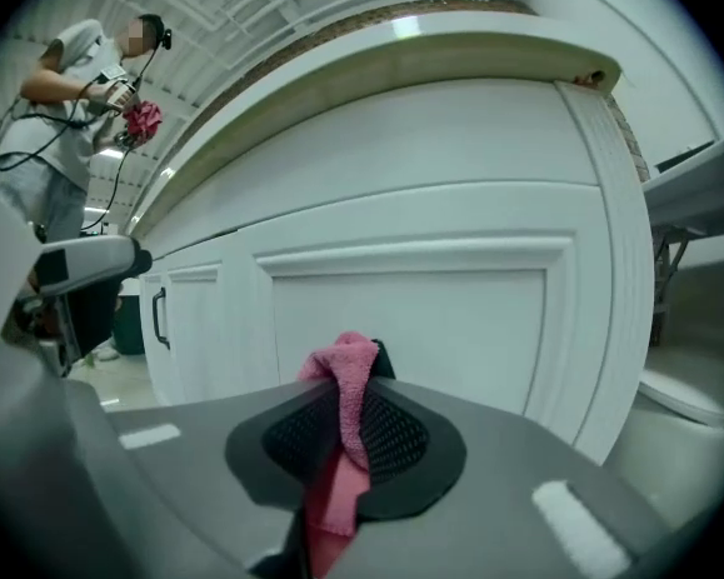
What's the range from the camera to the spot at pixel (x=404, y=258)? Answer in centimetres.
approx. 10.5 centimeters
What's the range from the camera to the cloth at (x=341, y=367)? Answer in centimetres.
approx. 10.0 centimeters
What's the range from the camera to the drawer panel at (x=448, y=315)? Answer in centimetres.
approx. 10.5 centimeters
